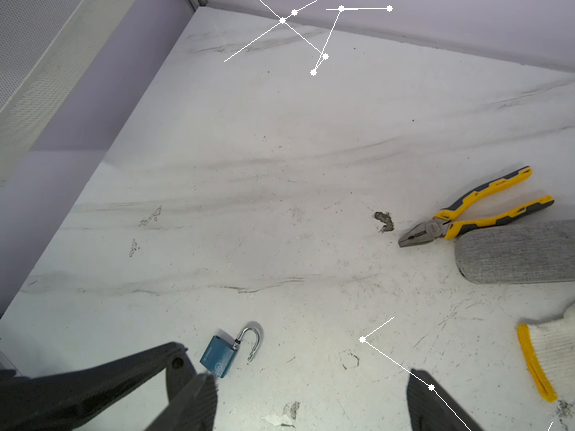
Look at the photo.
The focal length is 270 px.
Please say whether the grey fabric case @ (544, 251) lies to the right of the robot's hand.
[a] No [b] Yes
b
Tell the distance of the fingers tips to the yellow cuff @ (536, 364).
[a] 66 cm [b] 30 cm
b
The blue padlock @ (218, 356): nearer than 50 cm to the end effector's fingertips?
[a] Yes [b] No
a
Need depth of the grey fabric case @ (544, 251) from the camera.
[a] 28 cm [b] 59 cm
a
